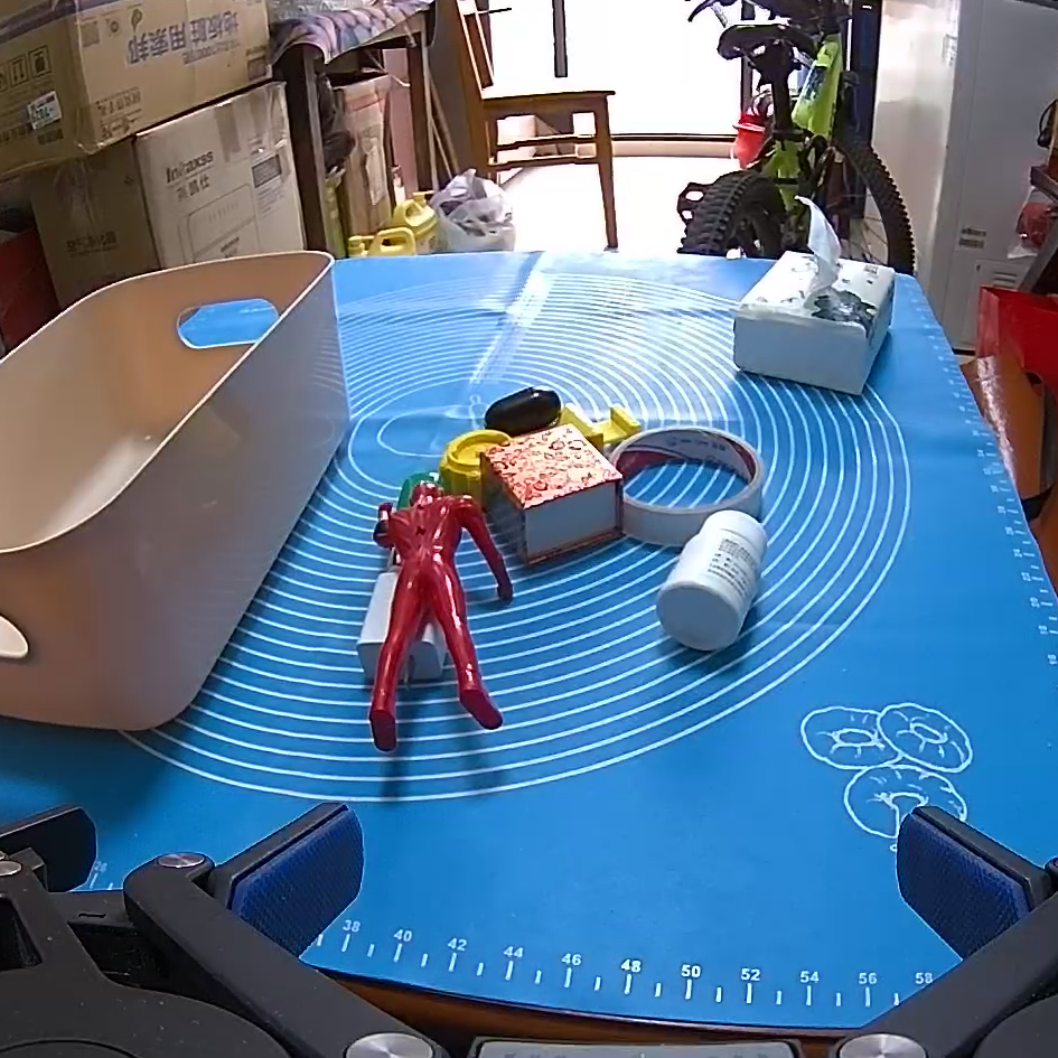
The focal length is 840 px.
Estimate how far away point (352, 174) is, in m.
1.45
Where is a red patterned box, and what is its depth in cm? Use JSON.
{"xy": [549, 484], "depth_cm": 38.3}
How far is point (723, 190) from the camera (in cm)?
79.7
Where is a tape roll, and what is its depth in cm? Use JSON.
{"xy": [674, 442], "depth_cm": 45.5}
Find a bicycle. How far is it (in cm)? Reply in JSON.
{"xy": [811, 155], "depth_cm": 102.5}
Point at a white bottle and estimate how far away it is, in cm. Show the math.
Location: (704, 599)
Opposite edges: (678, 560), (754, 598)
Span in the image = sqrt((754 - 678)^2 + (598 - 560)^2) = 85 px
Physical span: about 3.5 cm
Depth = focal length * physical span / span in the image = 840 * 3.5 / 85 = 34.6 cm
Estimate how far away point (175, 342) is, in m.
0.47
